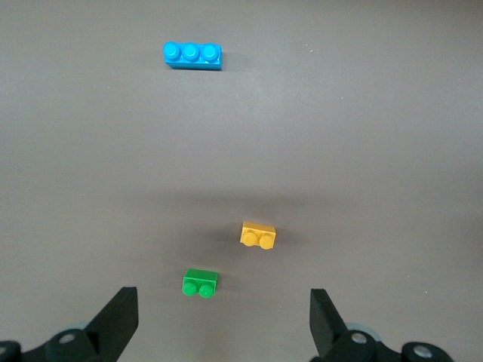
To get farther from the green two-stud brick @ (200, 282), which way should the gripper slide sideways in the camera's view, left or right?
Right
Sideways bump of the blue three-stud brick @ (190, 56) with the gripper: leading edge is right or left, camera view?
Left
